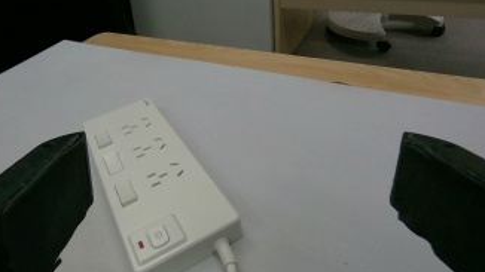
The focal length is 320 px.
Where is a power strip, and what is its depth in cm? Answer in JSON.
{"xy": [152, 192], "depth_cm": 27.4}
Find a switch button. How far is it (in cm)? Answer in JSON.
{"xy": [156, 235], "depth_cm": 23.8}
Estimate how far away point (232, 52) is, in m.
0.564
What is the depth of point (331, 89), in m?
0.403
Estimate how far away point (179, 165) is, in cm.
29.6
